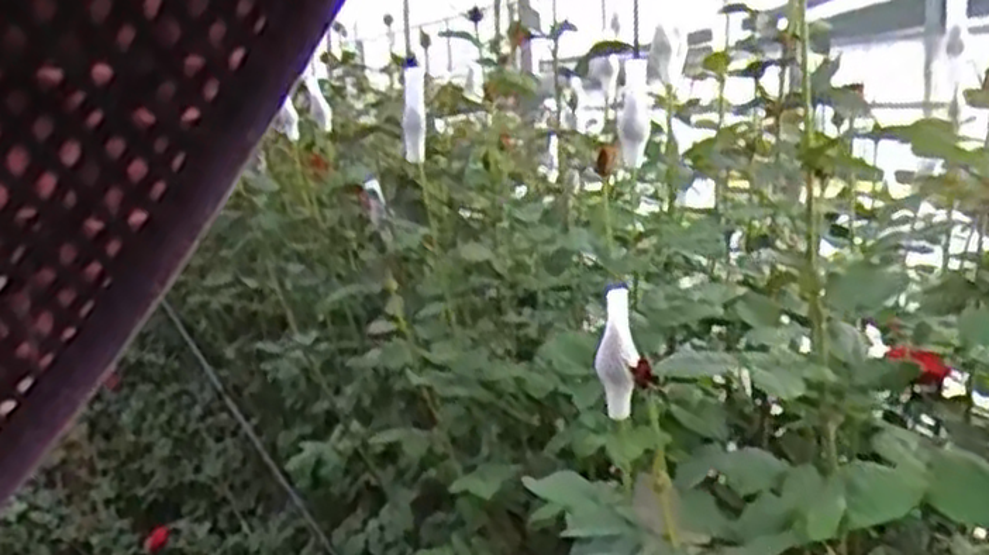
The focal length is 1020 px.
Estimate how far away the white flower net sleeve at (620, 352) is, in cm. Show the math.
Opposite edges: (628, 289), (607, 413)
Actual span ≈ 9.5 cm
Apparent span = √((628 - 607)² + (413 - 289)²) = 126 px
Distance from the camera = focal length × actual span / apparent span = 1020 × 9.5 / 126 = 76.9 cm
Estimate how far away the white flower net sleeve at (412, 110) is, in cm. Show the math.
Opposite edges: (414, 56), (414, 164)
Actual span ≈ 11.7 cm
Apparent span = 164 - 56 = 108 px
Distance from the camera = focal length × actual span / apparent span = 1020 × 11.7 / 108 = 110.5 cm
